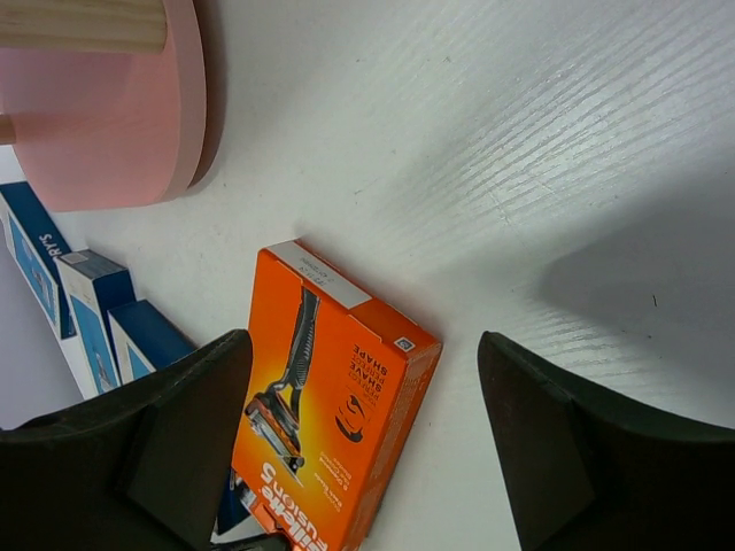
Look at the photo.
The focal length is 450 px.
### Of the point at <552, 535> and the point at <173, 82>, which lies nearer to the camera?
The point at <552, 535>

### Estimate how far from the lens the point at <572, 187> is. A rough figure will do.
14cm

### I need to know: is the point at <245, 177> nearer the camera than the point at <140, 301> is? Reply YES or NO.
YES

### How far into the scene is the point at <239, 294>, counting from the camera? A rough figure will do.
30cm

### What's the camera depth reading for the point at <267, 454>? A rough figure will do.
28cm

